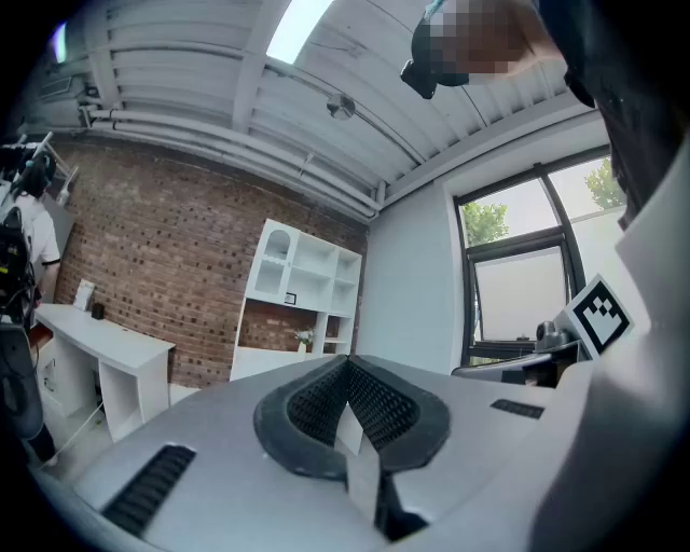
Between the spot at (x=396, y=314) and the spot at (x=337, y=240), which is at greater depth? I think the spot at (x=337, y=240).
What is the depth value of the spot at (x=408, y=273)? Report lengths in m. Its depth is about 1.56m.
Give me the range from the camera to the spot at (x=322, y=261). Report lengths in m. About 1.71m from the camera.
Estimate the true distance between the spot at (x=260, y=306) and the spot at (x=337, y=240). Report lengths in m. Around 1.13m, point to point.
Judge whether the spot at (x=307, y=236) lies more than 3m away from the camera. no
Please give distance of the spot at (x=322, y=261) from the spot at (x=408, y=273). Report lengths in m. That's roughly 0.88m.
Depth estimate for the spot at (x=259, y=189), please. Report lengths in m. It's roughly 1.50m from the lens.
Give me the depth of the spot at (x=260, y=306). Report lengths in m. About 1.36m.
